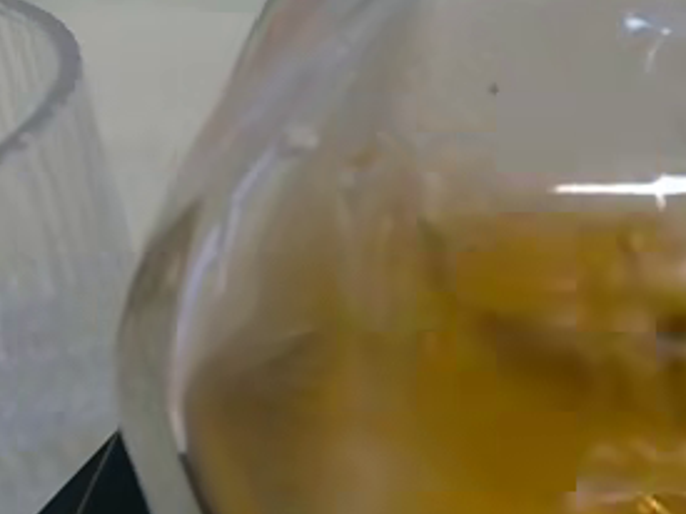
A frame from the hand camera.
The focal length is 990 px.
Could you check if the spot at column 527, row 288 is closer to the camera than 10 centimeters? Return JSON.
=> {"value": true}
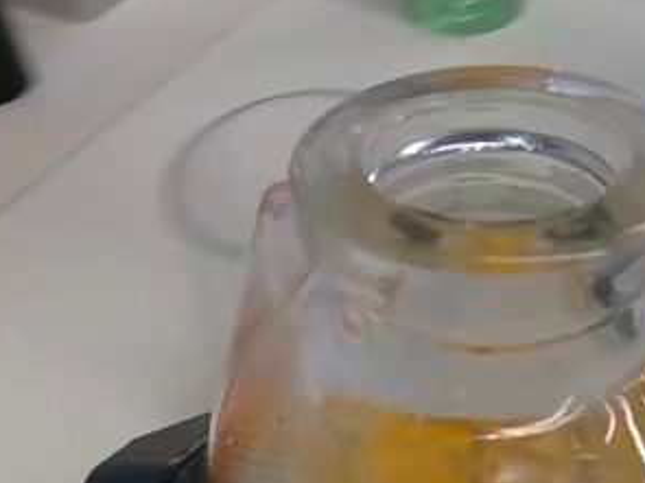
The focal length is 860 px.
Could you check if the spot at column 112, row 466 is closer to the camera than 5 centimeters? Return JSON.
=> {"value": false}
